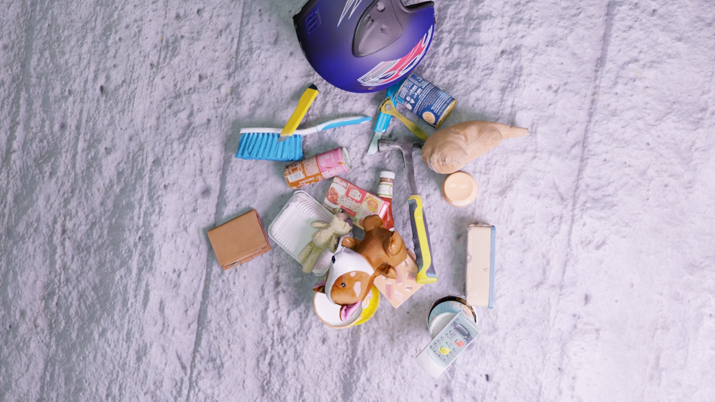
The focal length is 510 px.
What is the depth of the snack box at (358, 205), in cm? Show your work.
Edge pixels: (322, 202), (390, 202)
Physical span parallel to the image plane ~ 14.7 cm
Apparent span = 390 - 322 = 68 px
Depth = focal length * physical span / apparent span = 510 * 14.7 / 68 = 110.2 cm
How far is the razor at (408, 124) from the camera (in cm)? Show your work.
Edge pixels: (382, 103), (427, 137)
Physical span parallel to the image plane ~ 12.4 cm
Apparent span = sqrt((427 - 382)**2 + (137 - 103)**2) = 56 px
Depth = focal length * physical span / apparent span = 510 * 12.4 / 56 = 112.9 cm
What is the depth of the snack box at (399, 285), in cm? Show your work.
Edge pixels: (375, 286), (414, 253)
Physical span parallel to the image plane ~ 10.8 cm
Apparent span = sqrt((414 - 375)**2 + (286 - 253)**2) = 51 px
Depth = focal length * physical span / apparent span = 510 * 10.8 / 51 = 108.0 cm
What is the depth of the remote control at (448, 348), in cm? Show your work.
Edge pixels: (472, 319), (424, 370)
Physical span parallel to the image plane ~ 13.4 cm
Apparent span = sqrt((472 - 424)**2 + (370 - 319)**2) = 70 px
Depth = focal length * physical span / apparent span = 510 * 13.4 / 70 = 97.6 cm
